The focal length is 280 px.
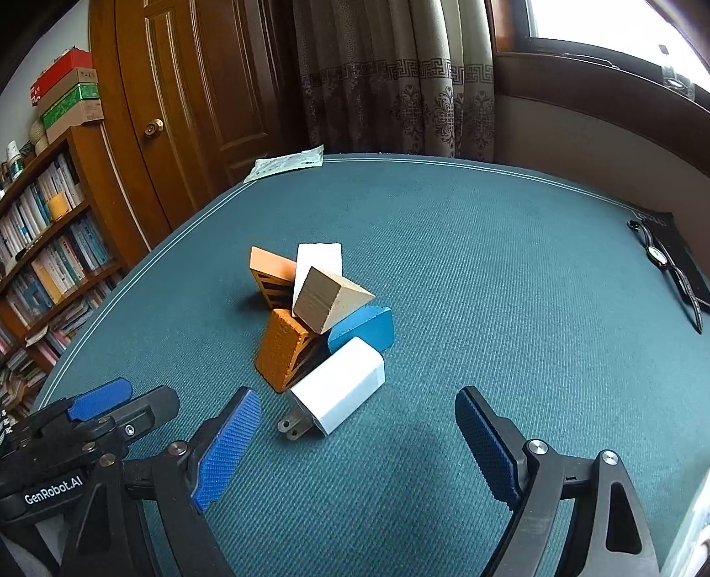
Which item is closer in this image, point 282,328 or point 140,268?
point 282,328

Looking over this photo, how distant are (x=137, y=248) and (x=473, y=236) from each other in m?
1.135

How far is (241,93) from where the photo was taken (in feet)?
2.562

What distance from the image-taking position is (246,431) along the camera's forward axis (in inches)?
3.79

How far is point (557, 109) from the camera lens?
366mm

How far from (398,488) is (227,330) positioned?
0.524 ft

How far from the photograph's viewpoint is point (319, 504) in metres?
0.102

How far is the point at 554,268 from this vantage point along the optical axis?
7.62 inches

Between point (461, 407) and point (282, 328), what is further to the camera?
point (282, 328)

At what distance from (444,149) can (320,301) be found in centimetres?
57.7

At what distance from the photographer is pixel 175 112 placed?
2.281ft

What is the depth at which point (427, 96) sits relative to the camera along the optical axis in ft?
1.751

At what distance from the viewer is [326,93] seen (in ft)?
2.315

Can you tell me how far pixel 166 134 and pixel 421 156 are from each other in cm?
89.9

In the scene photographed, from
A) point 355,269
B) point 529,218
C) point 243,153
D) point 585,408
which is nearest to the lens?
point 585,408

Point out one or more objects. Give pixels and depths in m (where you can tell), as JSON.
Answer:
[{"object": "blue block", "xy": [367, 326], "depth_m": 0.145}, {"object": "white block", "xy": [319, 260]}, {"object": "bumpy orange block", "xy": [282, 349], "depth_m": 0.151}, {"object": "pale wooden block", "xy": [330, 299], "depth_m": 0.140}, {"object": "wristwatch", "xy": [654, 253]}, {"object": "slotted orange block", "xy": [271, 274], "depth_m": 0.185}]

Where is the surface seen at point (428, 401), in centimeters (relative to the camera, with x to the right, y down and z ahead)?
(3.9, 5.8, 13.5)

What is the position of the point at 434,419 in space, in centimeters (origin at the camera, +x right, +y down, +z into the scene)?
(4.0, 6.6, 12.7)
